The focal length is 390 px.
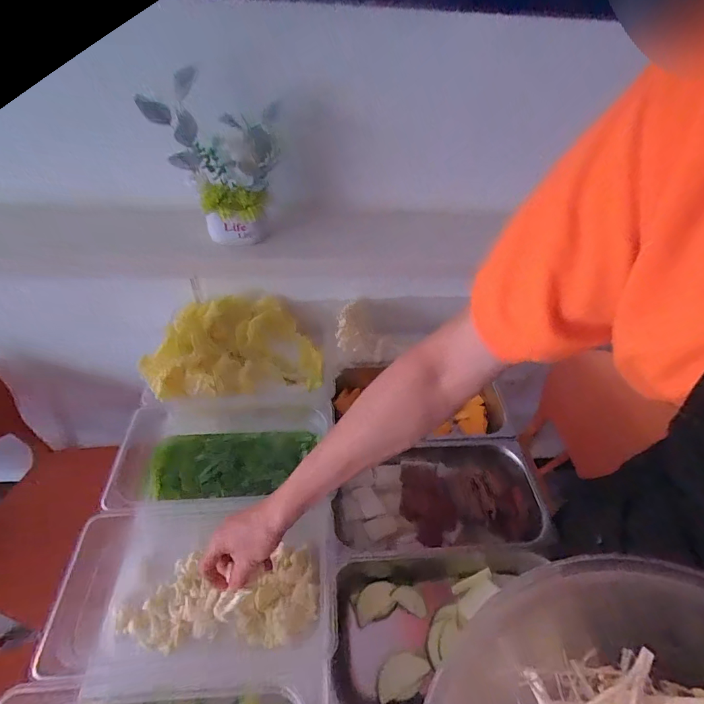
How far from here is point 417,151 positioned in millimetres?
1033

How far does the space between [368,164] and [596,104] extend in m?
0.628

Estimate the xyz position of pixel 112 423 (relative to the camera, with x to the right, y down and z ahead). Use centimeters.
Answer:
(-68.0, 20.4, 112.1)

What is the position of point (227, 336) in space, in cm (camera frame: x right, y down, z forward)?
(-24.3, -3.0, 77.2)

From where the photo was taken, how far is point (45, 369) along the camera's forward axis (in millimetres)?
941

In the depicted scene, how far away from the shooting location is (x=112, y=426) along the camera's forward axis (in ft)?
3.692

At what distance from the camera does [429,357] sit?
38.0 centimetres

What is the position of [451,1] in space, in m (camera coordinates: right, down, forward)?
(0.161, -0.569, 0.641)

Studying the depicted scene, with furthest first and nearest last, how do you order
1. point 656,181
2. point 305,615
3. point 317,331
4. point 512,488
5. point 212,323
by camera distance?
point 317,331 → point 212,323 → point 512,488 → point 305,615 → point 656,181

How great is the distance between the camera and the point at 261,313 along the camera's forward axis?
823 millimetres

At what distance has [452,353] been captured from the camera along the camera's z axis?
0.378 meters

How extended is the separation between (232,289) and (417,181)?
2.092 feet

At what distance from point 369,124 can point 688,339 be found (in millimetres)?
811

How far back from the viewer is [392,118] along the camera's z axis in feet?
2.918

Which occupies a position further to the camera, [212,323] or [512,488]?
[212,323]

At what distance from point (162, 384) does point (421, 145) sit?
852 mm

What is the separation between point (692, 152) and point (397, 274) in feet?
2.213

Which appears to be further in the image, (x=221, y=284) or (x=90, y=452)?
(x=90, y=452)

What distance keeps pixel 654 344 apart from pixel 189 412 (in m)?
0.622

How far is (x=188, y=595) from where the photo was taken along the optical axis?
0.532 m

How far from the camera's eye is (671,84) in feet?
0.628

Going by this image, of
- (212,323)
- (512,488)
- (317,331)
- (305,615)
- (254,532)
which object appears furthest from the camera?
(317,331)

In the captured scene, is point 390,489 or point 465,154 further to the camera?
point 465,154
